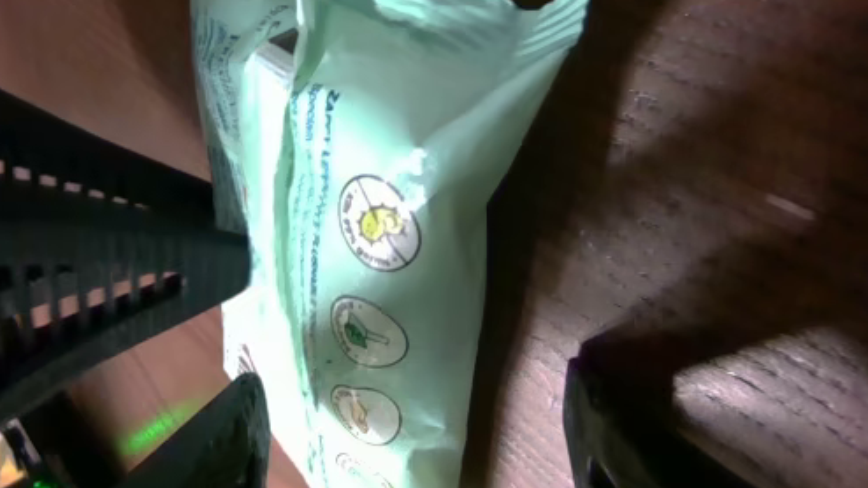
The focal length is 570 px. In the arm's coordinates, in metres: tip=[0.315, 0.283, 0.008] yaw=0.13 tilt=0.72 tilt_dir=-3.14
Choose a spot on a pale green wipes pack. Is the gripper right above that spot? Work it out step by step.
Pale green wipes pack: at (383, 120)
Where the gripper would land: (453, 377)
Offset right in the picture: about -0.009 m
Offset up in the picture: about 0.048 m
Picture right, in the arm's axes = (cos(yaw), sin(yaw)) = (cos(0.13), sin(0.13)) = (0.992, 0.130)
Picture up, in the arm's axes = (-sin(yaw), cos(yaw)) = (-0.130, 0.992)
Move = offset right * picture right + offset up * picture up = -0.009 * (0.992, 0.130) + 0.048 * (-0.130, 0.992) = (-0.015, 0.046) m
New position = tip + move = (0.315, 0.283) + (-0.015, 0.046) = (0.300, 0.329) m
Length of the move = sqrt((-0.015)^2 + 0.046^2) = 0.048 m
Lined up (within 0.02 m)? 0.048 >= 0.02, so no
